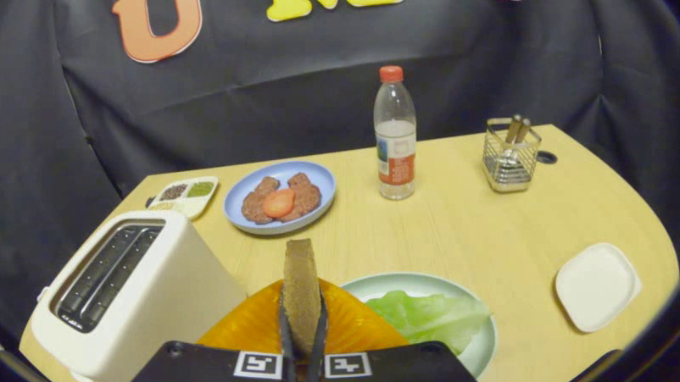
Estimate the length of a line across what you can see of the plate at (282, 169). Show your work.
Real span ≈ 21.0 cm
Opposite edges: (227, 216), (335, 180)
Apparent span = √((335 - 227)² + (216 - 180)²) = 114 px
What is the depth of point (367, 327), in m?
0.087
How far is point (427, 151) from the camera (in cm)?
56.8
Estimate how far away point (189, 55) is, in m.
0.668
